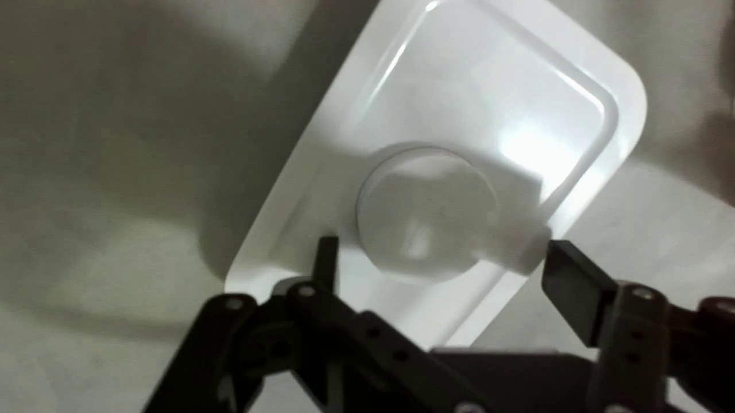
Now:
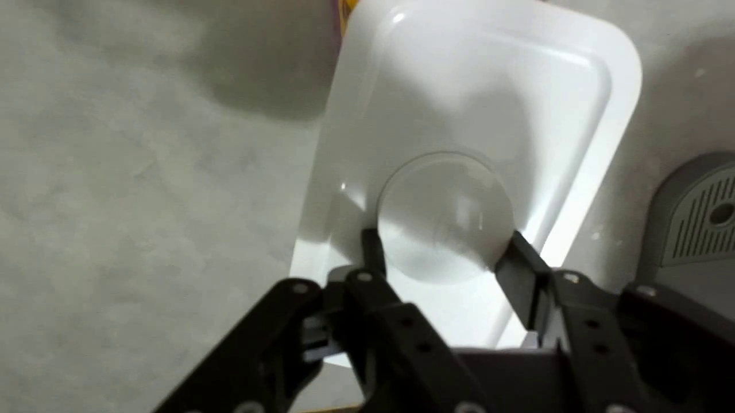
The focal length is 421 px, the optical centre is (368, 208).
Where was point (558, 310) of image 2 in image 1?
on the gripper
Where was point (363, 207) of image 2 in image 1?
moved
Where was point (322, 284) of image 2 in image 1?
moved
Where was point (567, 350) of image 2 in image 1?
on the gripper
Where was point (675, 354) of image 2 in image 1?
on the gripper
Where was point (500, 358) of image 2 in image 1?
on the gripper
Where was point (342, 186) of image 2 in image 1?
moved
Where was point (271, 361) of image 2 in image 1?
on the gripper
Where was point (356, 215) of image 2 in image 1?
moved
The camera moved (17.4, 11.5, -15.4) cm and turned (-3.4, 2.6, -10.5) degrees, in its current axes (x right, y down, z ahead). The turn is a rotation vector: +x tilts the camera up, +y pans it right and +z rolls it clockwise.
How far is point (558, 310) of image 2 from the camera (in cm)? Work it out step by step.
Match in image 1: it moves with the camera, so can't triangulate
Estimated depth ~ 10.7 cm
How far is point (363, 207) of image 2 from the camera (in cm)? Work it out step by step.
Match in image 1: it moved, so can't triangulate
Estimated depth ~ 17.3 cm
